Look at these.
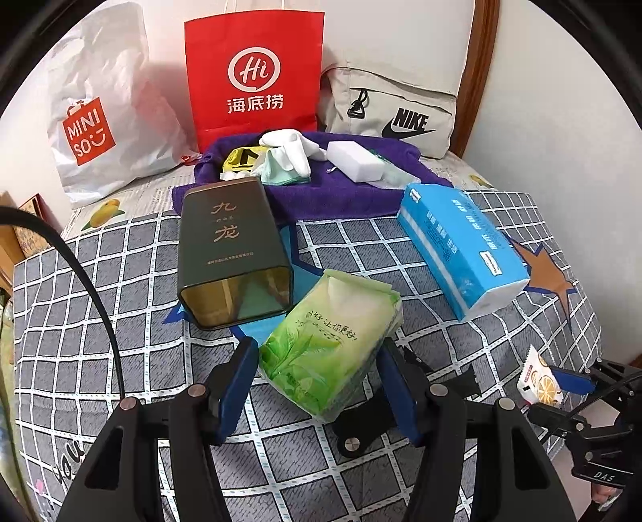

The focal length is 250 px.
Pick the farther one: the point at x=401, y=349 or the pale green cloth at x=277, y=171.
The pale green cloth at x=277, y=171.
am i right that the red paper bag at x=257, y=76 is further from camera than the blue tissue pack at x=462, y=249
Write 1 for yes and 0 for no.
1
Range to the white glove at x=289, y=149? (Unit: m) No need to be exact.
0.27 metres.
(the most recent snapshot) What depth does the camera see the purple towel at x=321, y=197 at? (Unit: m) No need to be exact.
0.26 metres.
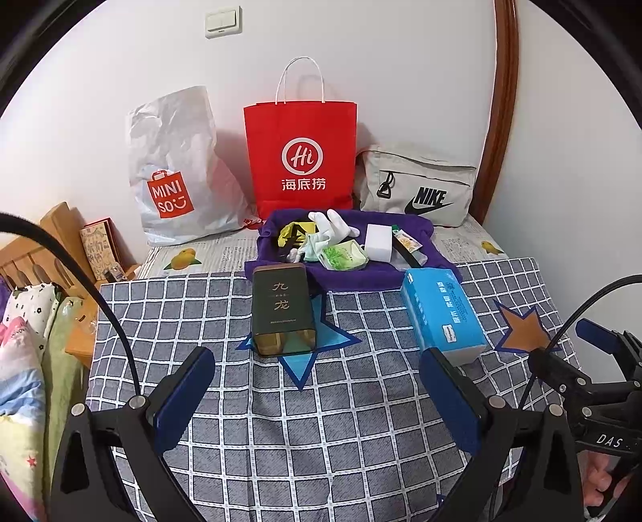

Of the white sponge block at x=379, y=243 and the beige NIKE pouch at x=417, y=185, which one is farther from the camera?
The beige NIKE pouch.
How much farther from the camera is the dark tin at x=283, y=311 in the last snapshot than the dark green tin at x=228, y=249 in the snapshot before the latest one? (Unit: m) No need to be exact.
0.15 metres.
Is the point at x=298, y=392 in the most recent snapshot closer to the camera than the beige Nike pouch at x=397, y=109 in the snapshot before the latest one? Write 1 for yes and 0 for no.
1
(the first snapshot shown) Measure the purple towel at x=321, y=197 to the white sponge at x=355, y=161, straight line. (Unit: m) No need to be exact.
0.10 metres.
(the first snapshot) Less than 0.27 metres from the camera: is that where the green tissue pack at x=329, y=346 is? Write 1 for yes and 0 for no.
1
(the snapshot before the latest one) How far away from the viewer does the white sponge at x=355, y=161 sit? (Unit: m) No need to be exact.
0.30 metres.
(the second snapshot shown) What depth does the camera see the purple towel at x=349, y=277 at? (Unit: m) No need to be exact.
0.39 metres.
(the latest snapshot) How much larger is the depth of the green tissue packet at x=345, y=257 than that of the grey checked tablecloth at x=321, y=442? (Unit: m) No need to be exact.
0.18 metres.
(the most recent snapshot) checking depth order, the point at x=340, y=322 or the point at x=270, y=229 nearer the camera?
The point at x=340, y=322.
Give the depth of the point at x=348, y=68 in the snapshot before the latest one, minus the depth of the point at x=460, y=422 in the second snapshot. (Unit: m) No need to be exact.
0.27 metres.
